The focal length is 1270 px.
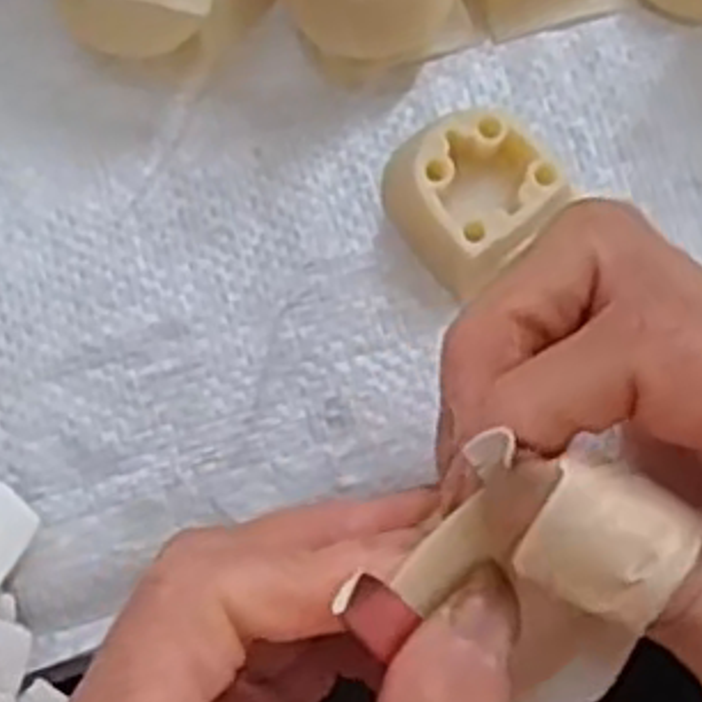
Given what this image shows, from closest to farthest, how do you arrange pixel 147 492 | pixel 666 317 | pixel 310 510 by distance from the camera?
1. pixel 666 317
2. pixel 310 510
3. pixel 147 492

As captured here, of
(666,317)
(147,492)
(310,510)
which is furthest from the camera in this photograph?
(147,492)

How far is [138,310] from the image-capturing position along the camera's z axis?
11.59 inches

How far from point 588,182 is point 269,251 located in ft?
0.256

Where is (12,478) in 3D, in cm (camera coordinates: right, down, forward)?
(-7.6, 2.9, 28.3)

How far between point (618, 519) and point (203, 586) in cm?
6.2

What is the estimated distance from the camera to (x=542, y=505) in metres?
0.187

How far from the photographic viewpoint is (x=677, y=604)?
7.35 inches

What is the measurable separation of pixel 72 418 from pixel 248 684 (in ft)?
0.306

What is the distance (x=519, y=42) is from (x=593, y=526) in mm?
166

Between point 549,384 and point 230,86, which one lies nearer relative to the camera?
point 549,384

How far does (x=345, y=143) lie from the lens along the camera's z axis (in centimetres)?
31.0

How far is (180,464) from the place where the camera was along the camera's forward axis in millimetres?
286

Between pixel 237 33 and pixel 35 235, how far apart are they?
6.9 centimetres

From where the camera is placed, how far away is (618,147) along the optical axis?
1.015 ft

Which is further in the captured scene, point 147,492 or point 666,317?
point 147,492

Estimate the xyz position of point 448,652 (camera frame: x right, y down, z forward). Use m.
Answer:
(0.015, 0.046, 0.190)

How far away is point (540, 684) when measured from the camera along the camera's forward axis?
22.0cm

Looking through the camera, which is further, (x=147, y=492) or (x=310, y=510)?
(x=147, y=492)

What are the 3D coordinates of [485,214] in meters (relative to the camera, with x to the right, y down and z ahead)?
(0.030, -0.031, 0.289)

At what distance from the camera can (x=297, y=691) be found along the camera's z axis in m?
0.230

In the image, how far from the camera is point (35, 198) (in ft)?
0.992

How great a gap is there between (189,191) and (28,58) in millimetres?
53
